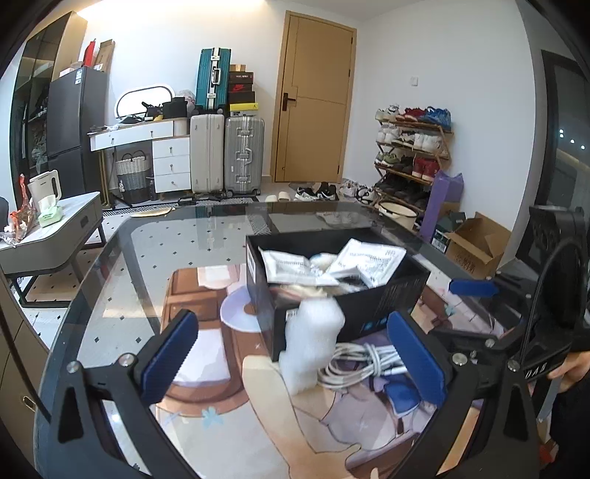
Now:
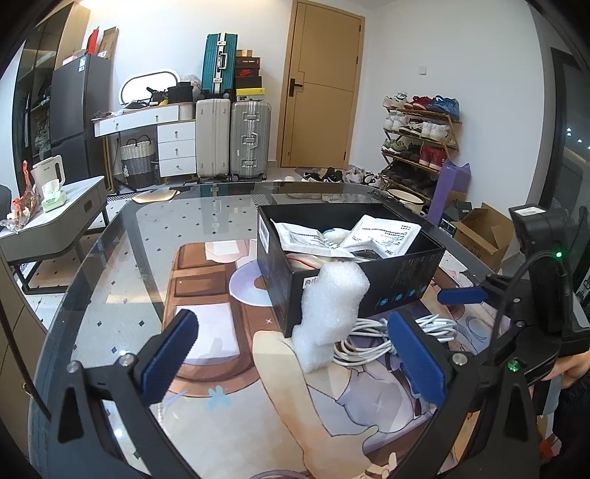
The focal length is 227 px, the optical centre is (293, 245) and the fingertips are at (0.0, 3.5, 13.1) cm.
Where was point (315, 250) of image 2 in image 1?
[300, 279]
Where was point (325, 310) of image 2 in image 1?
[306, 341]
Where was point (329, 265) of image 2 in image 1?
[307, 302]
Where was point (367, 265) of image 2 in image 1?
[347, 296]
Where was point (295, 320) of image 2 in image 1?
[280, 347]
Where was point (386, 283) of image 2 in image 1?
[369, 309]
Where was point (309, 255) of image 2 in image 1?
[294, 285]
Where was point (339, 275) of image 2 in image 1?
[316, 312]
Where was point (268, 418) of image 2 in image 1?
[257, 437]
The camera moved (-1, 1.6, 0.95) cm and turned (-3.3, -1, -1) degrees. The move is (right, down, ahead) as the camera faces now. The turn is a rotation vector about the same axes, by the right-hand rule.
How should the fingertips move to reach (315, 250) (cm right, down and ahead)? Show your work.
Same point in image 1: (300, 279)
Lens distortion: small
Corrected for the turn = (300, 279) rotated by (3.3, 1, 1) degrees = (303, 266)
Disparity in y = 266 − 250 = 16 px
Pixels from centre = 266 − 245 = 21 px
Depth = (focal length × move down − pixels from centre × move ahead) ÷ disparity = (227 × 1.6 − 21 × 0.95) ÷ 16 = (363.2 − 19.95) ÷ 16 = 343.25 ÷ 16 = 21.5 cm
Right of the camera = (x − centre x) × depth ÷ focal length = (315 − 293) × 21.5 ÷ 227 = 2.1 cm
Down from the camera = (y − centre y) × depth ÷ focal length = (250 − 245) × 21.5 ÷ 227 = 0.5 cm
From the fingertips = (right, down, depth) − fingertips = (2.1, 0.5, 21.5) − (0.0, 3.5, 13.1) = (2.1, -3.0, 8.4) cm
Between the fingers? no
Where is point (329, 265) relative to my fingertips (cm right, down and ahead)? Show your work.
Same point in image 1: (307, 302)
Lens distortion: small
Corrected for the turn = (307, 302) rotated by (3.3, 1, 1) degrees = (310, 289)
Disparity in y = 289 − 265 = 24 px
Pixels from centre = 289 − 245 = 44 px
Depth = (focal length × move down − pixels from centre × move ahead) ÷ disparity = (227 × 1.6 − 44 × 0.95) ÷ 24 = (363.2 − 41.8) ÷ 24 = 321.4 ÷ 24 = 13.4 cm
Right of the camera = (x − centre x) × depth ÷ focal length = (329 − 293) × 13.4 ÷ 227 = 2.1 cm
Down from the camera = (y − centre y) × depth ÷ focal length = (265 − 245) × 13.4 ÷ 227 = 1.2 cm
From the fingertips = (right, down, depth) − fingertips = (2.1, 1.2, 13.4) − (0.0, 3.5, 13.1) = (2.1, -2.3, 0.3) cm
Between the fingers? no
